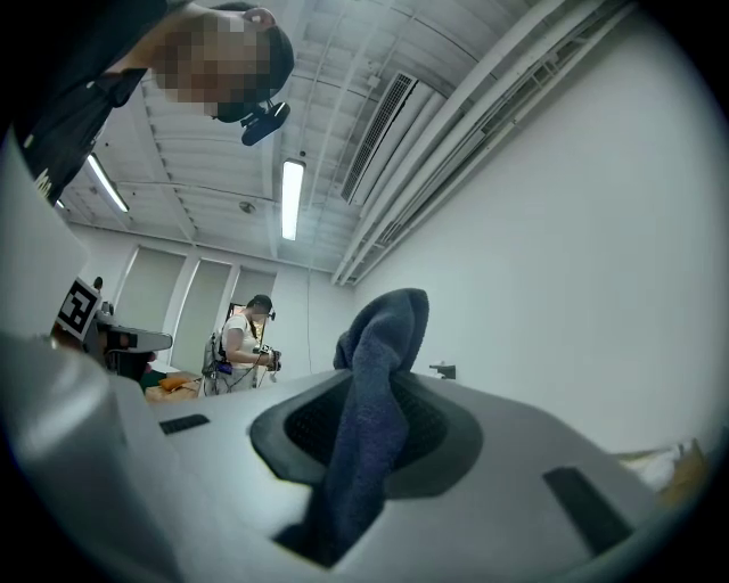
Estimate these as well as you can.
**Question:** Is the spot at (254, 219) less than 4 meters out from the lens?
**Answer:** Yes.

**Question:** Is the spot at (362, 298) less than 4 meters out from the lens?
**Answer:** Yes.

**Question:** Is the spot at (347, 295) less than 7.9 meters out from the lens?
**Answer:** Yes.

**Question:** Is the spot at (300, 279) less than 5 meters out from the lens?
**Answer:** Yes.

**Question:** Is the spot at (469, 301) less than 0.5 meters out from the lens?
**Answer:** No.

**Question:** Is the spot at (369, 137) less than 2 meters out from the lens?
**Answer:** Yes.

